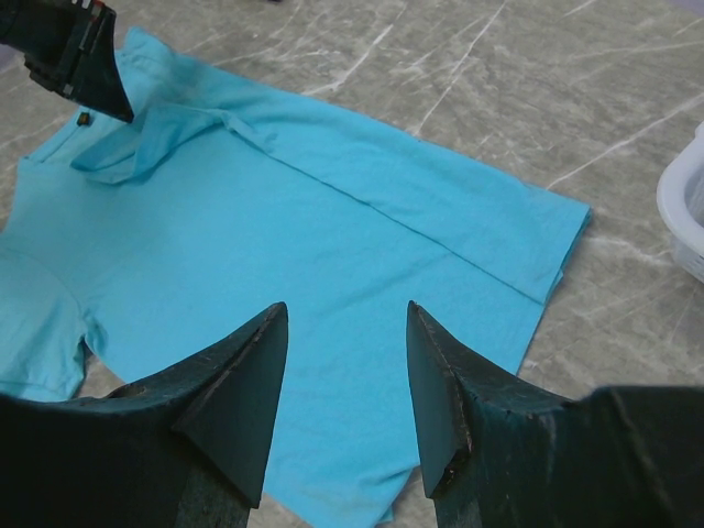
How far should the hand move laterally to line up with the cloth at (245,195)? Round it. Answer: 12 cm to the left, approximately.
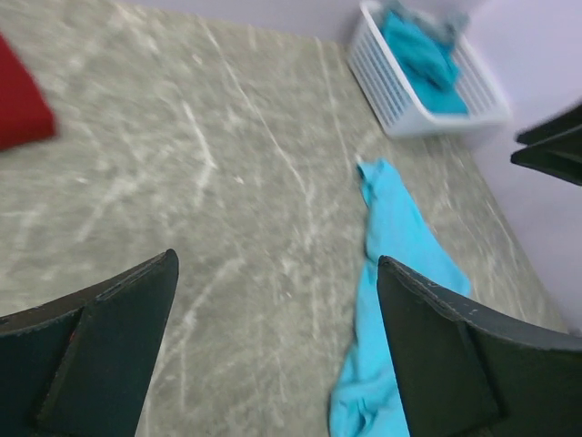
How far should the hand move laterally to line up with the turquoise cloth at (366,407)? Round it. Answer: 9 cm to the right, approximately.
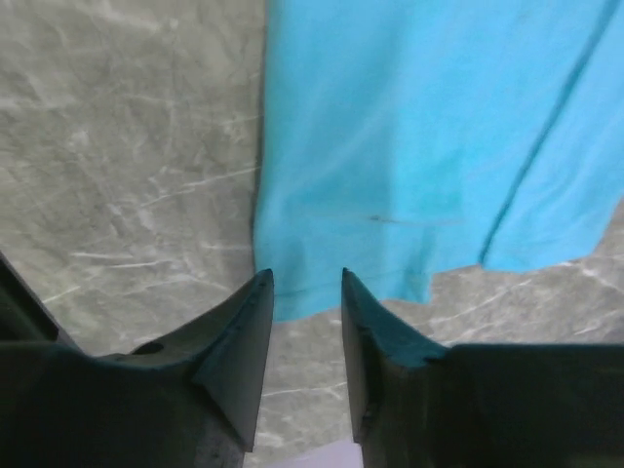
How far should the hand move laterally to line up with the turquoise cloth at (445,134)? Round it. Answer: 7 cm to the right, approximately.
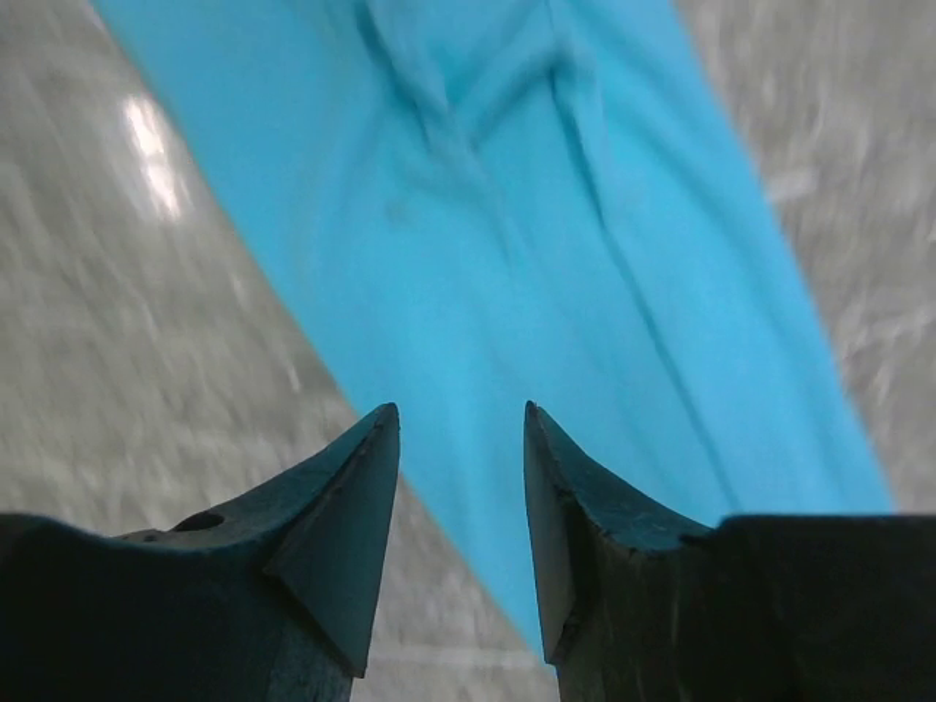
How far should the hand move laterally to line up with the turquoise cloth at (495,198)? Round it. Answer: 1 cm to the right, approximately.
